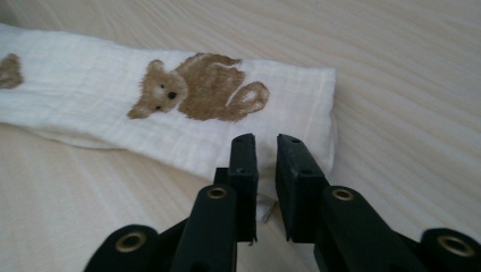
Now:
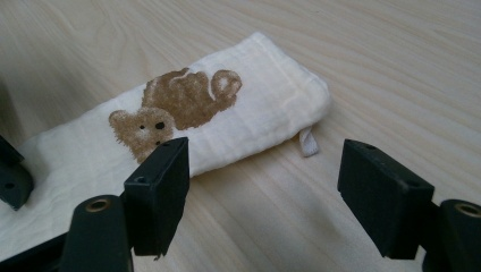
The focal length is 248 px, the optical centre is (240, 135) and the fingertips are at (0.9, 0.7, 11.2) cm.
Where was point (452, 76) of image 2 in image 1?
[462, 73]
